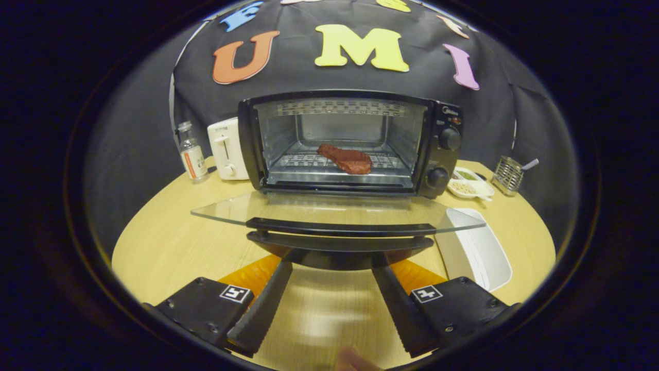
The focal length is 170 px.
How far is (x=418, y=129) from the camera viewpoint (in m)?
0.219

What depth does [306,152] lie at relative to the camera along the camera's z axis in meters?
0.379

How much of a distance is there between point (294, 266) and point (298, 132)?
38.7cm

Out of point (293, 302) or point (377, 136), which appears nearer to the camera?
point (293, 302)

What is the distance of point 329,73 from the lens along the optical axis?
0.445 metres

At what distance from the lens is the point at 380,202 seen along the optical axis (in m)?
0.277

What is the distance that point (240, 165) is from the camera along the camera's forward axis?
12.66 inches

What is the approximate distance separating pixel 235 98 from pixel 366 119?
1.676 feet

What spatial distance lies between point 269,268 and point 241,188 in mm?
279

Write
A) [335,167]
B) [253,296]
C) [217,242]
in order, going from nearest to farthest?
[253,296]
[217,242]
[335,167]

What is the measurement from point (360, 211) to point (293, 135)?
285mm

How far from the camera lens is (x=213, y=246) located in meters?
0.180

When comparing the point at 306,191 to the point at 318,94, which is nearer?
the point at 318,94

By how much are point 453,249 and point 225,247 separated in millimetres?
298

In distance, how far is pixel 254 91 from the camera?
1.512ft

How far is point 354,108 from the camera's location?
0.257 metres

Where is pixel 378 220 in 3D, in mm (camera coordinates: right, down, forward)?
(66, 56, 237)

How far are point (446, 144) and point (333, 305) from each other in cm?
27.4

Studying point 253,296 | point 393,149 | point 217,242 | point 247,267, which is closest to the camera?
point 253,296

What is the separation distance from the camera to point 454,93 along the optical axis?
42.5cm

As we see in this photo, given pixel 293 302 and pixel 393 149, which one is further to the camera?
pixel 393 149

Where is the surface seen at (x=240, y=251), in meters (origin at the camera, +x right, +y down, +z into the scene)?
(-0.125, 0.097, 0.181)

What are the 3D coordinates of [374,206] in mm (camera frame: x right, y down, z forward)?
(66, 35, 267)
